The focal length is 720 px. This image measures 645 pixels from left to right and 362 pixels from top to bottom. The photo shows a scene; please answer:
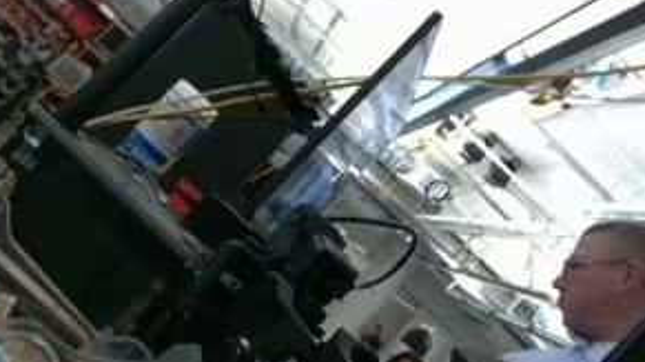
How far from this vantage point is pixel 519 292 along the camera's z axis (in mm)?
4292

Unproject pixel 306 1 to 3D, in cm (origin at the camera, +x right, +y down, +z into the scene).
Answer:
(-10.8, -107.3, 446.3)

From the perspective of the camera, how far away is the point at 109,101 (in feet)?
2.927

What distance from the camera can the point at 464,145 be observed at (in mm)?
4567

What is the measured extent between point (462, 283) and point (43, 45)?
8.895ft

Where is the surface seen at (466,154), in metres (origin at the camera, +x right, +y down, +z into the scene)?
(0.877, -0.153, 4.567)

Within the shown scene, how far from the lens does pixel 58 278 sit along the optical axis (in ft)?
2.540

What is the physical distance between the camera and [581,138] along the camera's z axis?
453.6 cm

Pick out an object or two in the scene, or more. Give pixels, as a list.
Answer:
- person (621, 325)

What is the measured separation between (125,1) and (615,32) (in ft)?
8.253

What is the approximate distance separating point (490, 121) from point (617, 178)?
2.729ft

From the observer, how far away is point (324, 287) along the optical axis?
0.577m

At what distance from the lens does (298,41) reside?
14.655 feet

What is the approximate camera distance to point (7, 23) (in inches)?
138.12
